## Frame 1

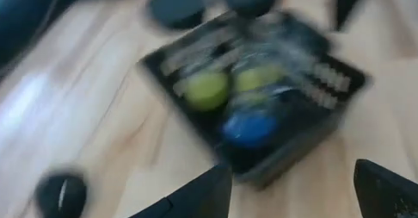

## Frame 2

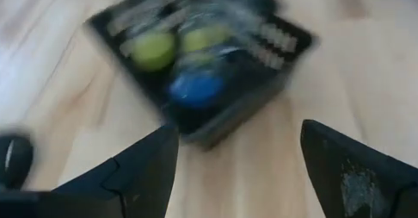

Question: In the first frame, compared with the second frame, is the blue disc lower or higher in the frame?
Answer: Lower.

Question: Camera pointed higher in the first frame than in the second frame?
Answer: Yes.

